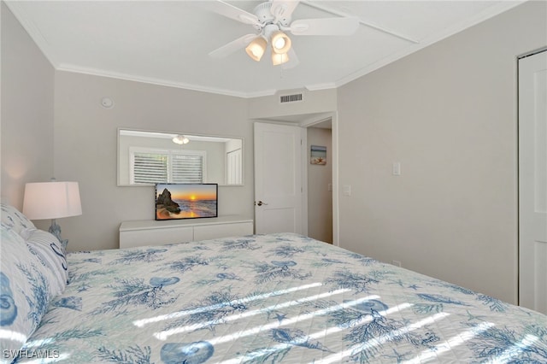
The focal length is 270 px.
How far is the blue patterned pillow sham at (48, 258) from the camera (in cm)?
119.3
